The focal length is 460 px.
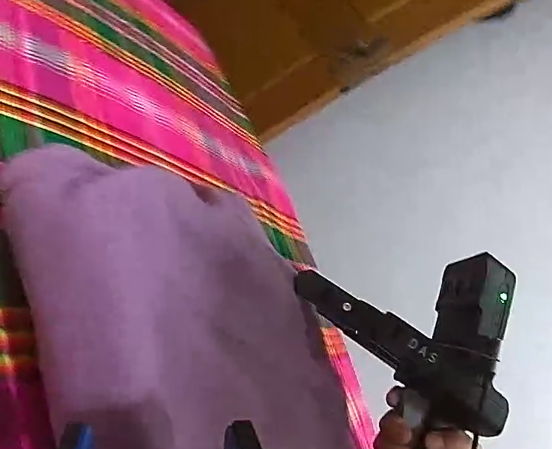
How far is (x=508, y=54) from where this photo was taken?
3.877 ft

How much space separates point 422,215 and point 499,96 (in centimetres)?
42.8

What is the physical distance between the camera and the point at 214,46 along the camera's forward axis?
155.8 centimetres

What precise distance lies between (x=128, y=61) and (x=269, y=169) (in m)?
0.257

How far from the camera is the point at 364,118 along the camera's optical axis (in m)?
1.292

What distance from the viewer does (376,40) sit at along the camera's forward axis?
1212 mm

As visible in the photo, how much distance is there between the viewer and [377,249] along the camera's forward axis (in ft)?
3.908

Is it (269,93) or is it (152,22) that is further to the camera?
(269,93)

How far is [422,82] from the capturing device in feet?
4.122

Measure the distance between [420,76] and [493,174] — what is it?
34.7 centimetres

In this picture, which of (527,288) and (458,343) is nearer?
(458,343)

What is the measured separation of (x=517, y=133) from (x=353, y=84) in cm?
46.7

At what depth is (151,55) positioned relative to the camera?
0.491 m

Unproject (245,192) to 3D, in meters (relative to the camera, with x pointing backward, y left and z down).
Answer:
(-0.494, 0.032, -0.034)

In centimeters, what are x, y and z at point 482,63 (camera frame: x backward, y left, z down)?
(-120.5, -62.4, -48.1)

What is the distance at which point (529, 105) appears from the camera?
1.130 metres

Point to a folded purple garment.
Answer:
(166,327)
